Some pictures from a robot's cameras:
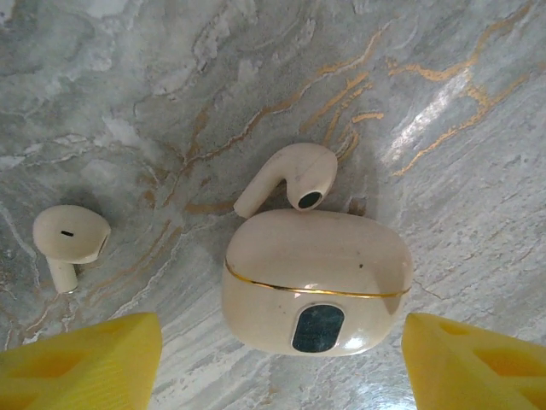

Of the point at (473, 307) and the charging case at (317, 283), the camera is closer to the charging case at (317, 283).
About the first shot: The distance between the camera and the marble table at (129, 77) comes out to 8.2 cm.
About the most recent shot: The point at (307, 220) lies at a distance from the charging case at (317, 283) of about 1.6 cm.
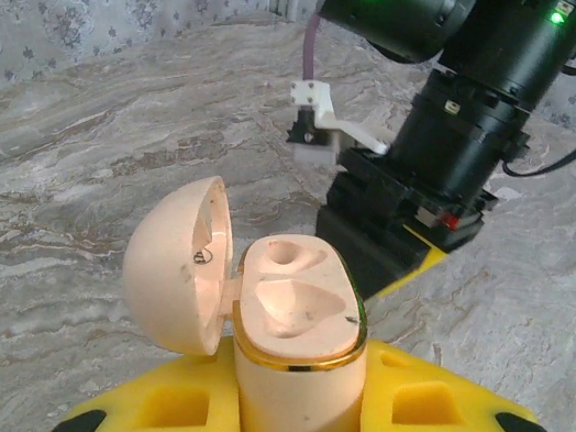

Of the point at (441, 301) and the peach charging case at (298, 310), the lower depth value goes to the peach charging case at (298, 310).
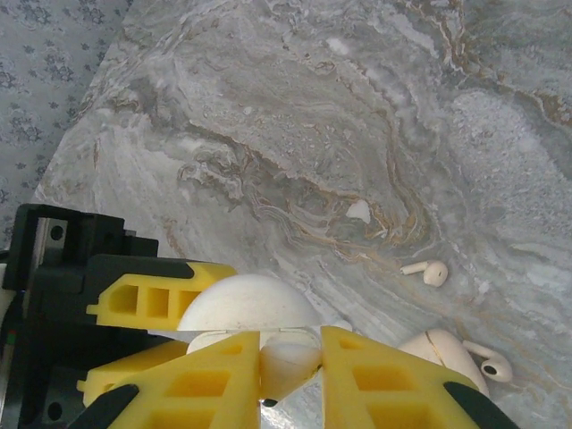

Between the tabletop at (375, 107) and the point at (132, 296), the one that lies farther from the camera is the tabletop at (375, 107).
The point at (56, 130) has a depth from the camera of 60.5 cm.
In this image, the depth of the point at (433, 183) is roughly 26.7 cm.
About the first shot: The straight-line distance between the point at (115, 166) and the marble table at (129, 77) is 2.4 cm.
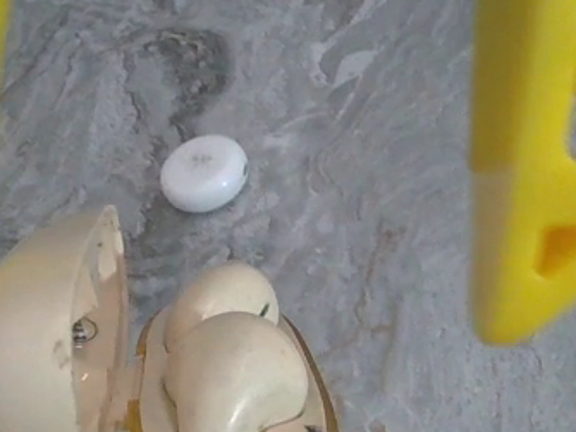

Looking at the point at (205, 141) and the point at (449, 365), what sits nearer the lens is the point at (449, 365).
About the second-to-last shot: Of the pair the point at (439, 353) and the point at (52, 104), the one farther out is the point at (52, 104).
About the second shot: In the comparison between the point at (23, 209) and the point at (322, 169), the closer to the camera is the point at (23, 209).
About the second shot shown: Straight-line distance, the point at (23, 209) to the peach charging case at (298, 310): 33.8 cm.
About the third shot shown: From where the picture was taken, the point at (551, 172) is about 23.2 cm away.
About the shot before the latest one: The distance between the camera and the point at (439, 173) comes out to 26.7 cm.
